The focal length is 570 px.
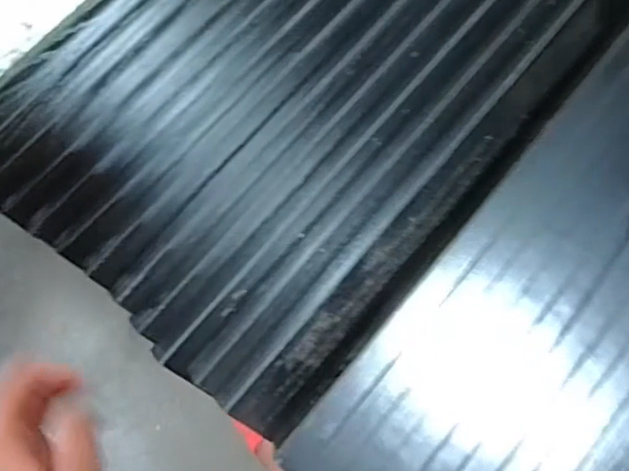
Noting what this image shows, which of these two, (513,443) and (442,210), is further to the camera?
(442,210)

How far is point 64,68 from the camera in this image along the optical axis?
13.26 inches

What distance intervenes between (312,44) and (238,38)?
48mm

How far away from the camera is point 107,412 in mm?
1255

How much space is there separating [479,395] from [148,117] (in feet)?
0.818

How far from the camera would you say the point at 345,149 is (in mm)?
344

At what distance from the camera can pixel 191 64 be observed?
34.3cm

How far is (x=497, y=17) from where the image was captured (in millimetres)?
359

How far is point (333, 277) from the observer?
1.090 ft

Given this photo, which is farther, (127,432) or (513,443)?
(127,432)

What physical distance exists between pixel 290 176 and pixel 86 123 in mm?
130

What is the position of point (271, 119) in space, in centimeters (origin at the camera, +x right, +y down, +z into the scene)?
(-2.7, -7.3, 34.3)

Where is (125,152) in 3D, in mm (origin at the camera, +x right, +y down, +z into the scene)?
(-115, -51, 334)

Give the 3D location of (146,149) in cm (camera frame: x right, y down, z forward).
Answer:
(-10.3, -5.3, 33.6)

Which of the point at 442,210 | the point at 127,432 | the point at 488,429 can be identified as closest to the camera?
the point at 488,429

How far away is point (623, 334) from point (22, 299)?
1.243m

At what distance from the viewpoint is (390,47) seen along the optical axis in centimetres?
35.2

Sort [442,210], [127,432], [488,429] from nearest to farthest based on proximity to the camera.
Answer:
[488,429]
[442,210]
[127,432]

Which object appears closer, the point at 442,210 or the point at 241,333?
the point at 241,333

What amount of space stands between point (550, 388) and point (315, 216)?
0.524ft

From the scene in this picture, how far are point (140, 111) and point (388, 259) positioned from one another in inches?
6.96

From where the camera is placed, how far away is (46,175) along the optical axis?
1.073ft

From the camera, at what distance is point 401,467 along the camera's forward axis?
31.6 cm
